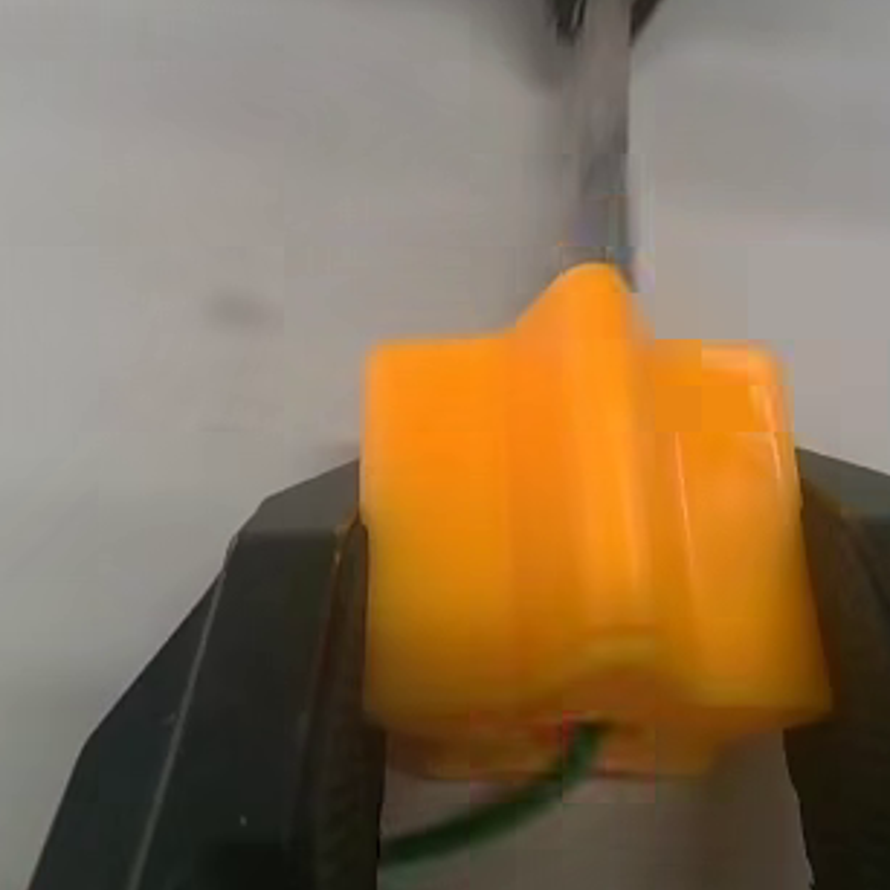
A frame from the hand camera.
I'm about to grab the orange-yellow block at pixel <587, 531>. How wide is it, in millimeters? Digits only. 31
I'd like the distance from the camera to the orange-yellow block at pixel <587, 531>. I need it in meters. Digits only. 0.074
